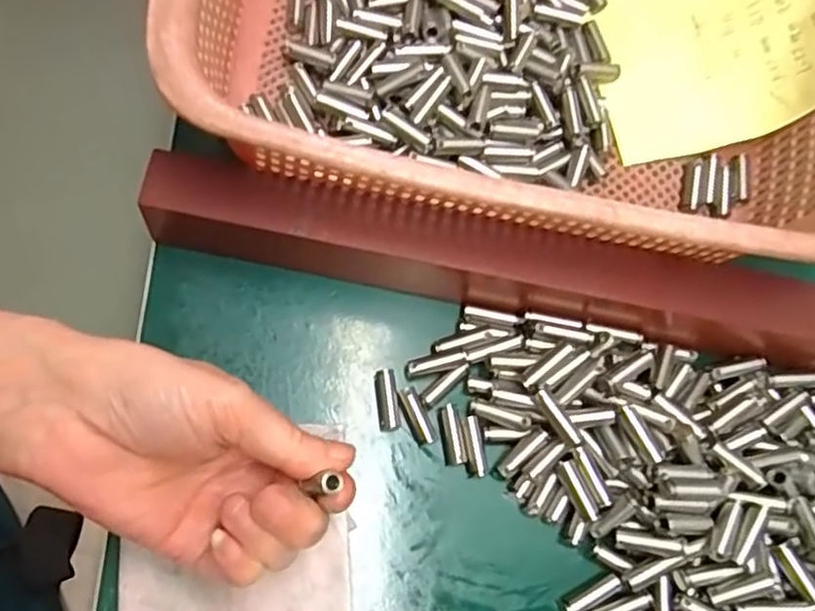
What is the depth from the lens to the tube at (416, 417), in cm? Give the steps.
Opposite edges: (405, 388), (428, 446)
Real span across the line of sight ≈ 2.6 cm
Apparent span = √((428 - 405)² + (446 - 388)²) = 62 px
Focal length ≈ 690 px
Distance = focal length · real span / apparent span = 690 · 2.6 / 62 = 28.9 cm
